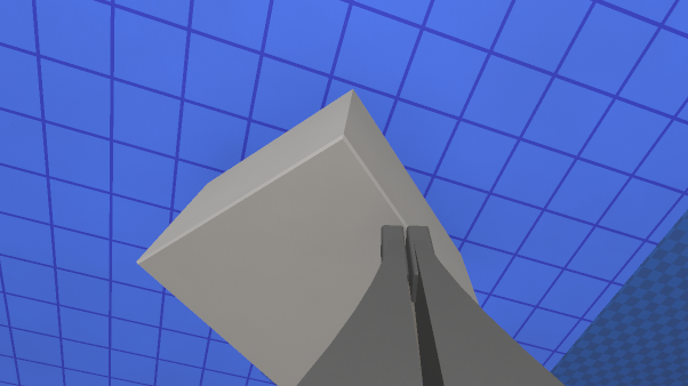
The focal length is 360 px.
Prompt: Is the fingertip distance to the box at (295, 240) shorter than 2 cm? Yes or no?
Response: No

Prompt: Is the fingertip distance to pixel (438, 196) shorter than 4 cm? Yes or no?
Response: No

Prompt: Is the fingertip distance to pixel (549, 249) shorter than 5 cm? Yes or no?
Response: No

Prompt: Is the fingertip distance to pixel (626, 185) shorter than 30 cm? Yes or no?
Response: Yes

